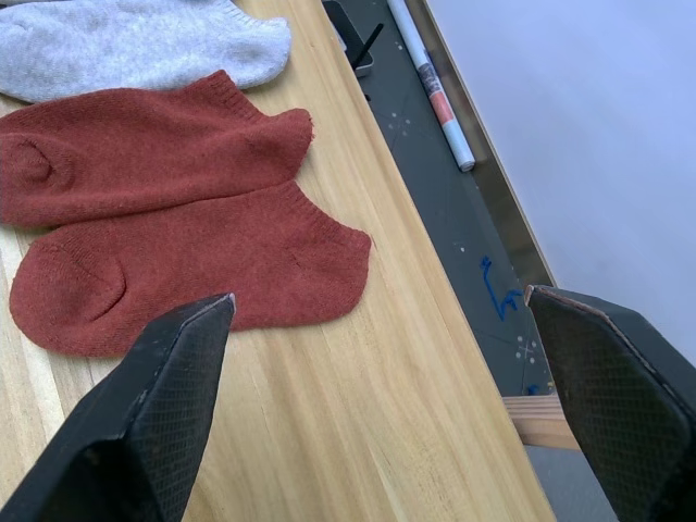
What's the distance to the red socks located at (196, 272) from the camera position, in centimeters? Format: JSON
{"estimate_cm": 24.2}
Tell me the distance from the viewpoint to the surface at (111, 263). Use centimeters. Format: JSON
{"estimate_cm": 22.9}
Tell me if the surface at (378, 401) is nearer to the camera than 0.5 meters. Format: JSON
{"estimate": true}
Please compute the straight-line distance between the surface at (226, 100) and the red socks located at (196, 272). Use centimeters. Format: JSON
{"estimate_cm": 12.8}
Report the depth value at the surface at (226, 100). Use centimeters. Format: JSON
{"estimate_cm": 29.3}
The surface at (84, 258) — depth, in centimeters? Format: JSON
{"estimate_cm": 22.3}
